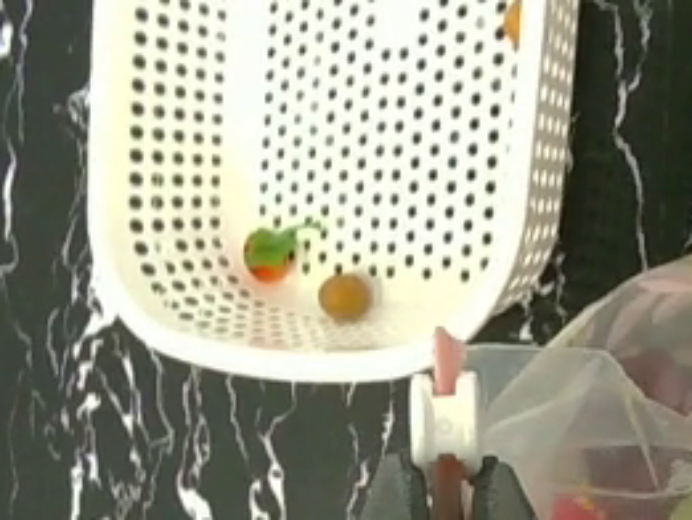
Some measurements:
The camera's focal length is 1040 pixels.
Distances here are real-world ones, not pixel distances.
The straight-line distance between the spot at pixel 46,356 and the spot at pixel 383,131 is 0.284m.
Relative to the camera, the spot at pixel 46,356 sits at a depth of 0.675m.
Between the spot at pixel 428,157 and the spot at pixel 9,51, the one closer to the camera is the spot at pixel 428,157.
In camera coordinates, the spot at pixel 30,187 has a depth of 0.693m.
